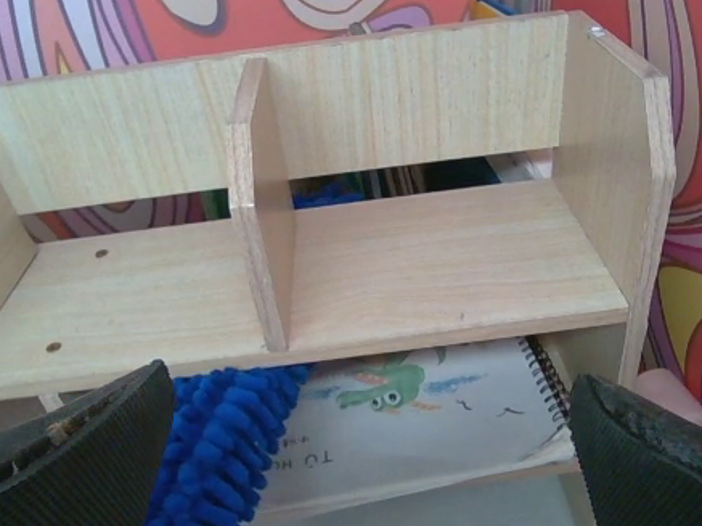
Input: How far apart are the surface at <74, 222> and the surface at <52, 438> in real space, point to point? [centimetres]
Output: Roughly 71.3 cm in a straight line.
Input: Does the surface at <611, 26> appear deeper in the image than the surface at <52, 438>?
Output: Yes.
Input: Estimate the distance that separates the surface at <291, 443> and the surface at <471, 425>. [centimetres]
Output: About 12.1 cm.
Input: From the camera's point of view, is the surface at <471, 425> or the surface at <74, 222> farther away?
Output: The surface at <74, 222>, I'd say.
Input: Camera-to-surface at <92, 351> range? [centimetres]
Output: Around 35.5 cm.
Input: In three-dimensional space, how far apart are the surface at <407, 385> and the surface at <611, 26>? [centimetres]
Output: It's about 33.8 cm.
